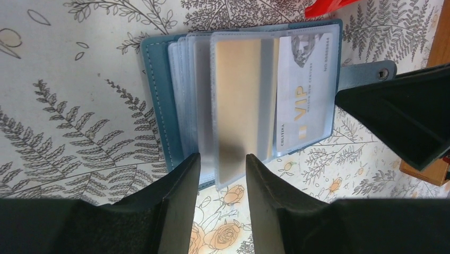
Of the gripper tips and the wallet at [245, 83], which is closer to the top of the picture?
The wallet at [245, 83] is nearer the top of the picture than the gripper tips.
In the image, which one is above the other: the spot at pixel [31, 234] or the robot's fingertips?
The robot's fingertips appear above the spot at pixel [31, 234] in the image.
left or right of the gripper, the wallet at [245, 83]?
With the gripper as reference, the wallet sits to the right.
